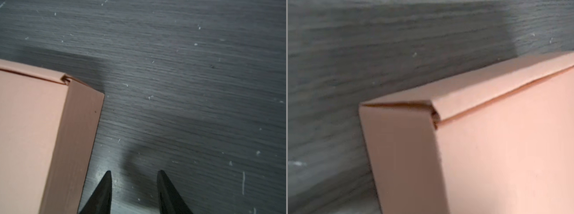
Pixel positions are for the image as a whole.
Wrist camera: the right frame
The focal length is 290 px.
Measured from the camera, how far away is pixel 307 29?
3.86 inches

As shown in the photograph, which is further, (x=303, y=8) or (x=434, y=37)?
(x=434, y=37)

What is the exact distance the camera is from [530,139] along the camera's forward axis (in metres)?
0.115

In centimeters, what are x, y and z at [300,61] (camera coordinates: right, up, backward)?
(-4.0, 1.3, -9.7)

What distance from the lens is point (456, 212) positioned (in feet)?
0.291

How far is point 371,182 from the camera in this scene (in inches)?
4.51

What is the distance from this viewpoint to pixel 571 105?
140mm

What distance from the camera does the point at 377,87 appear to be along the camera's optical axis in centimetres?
11.5

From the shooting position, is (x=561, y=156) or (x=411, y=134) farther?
(x=561, y=156)

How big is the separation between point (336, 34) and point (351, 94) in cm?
2.0

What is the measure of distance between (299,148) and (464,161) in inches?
2.08

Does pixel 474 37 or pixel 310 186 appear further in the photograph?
pixel 474 37

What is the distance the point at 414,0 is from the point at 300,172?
0.075 m

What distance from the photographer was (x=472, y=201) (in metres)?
0.093

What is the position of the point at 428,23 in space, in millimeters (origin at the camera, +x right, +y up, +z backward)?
(0, 33, -130)

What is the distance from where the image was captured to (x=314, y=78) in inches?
3.92
